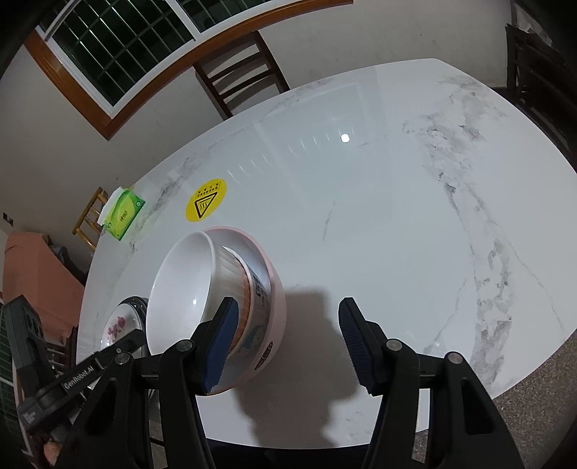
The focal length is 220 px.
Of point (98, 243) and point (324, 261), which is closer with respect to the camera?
point (324, 261)

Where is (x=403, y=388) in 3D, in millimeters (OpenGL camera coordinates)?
(36, -44, -52)

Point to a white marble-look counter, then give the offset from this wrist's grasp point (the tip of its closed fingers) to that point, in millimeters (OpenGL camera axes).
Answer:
[361, 224], offset (81, 60, -108)

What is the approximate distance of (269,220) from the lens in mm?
293

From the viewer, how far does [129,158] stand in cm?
104.7

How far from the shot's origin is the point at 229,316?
3.95 inches

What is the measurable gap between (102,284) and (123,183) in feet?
3.544

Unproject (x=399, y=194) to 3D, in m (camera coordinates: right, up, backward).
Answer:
(0.132, 0.060, -0.234)

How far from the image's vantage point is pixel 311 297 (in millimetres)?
222

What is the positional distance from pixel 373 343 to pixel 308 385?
13.9 centimetres

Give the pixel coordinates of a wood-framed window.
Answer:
(115, 47)

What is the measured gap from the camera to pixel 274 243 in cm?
27.2

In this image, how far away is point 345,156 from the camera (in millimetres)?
296

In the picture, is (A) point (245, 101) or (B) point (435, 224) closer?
(B) point (435, 224)

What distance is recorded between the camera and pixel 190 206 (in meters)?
0.395

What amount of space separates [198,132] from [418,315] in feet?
4.193

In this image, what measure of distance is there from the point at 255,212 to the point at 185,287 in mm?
160

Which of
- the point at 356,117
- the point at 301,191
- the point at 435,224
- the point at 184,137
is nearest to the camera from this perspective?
the point at 435,224

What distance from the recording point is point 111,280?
0.426 m
